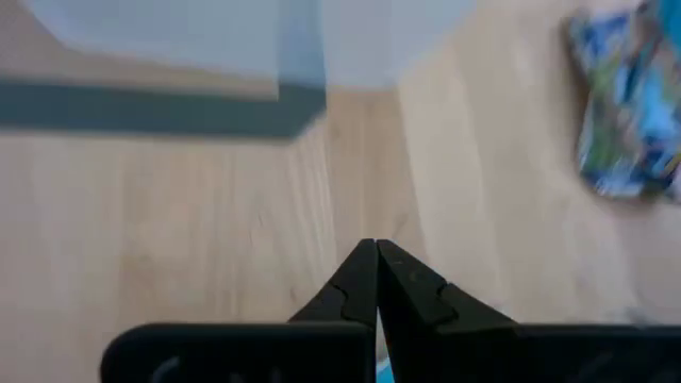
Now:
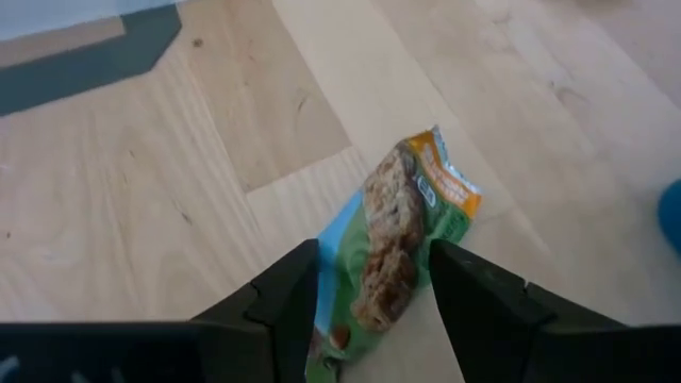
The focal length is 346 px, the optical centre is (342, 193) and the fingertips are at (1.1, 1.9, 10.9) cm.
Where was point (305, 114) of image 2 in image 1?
[402, 235]
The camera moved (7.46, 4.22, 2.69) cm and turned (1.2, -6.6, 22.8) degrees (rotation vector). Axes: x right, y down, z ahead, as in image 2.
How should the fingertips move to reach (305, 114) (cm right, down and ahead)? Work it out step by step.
Same point in image 1: (402, 235)
Lens distortion: small
Without the rotation = (402, 235) rotated by (-1.2, 6.6, -22.8) degrees = (457, 208)
Parallax in x = 457 - 305 = 152 px
Pixels from centre = 457 - 342 = 115 px
Depth = (focal length * move right - pixels from centre * move ahead) / parallax = (346 * 7.46 - 115 * 2.69) / 152 = (2581.16 - 309.35) / 152 = 2271.81 / 152 = 14.9 cm
Right of the camera = (x - centre x) * depth / focal length = (305 - 342) * 14.9 / 346 = -1.6 cm
Down from the camera = (y - centre y) * depth / focal length = (114 - 193) * 14.9 / 346 = -3.4 cm
Offset = (right, down, depth) - fingertips = (-1.6, -3.4, 14.9) - (1.1, 1.9, 10.9) = (-2.7, -5.3, 4.0) cm
Between the fingers? no
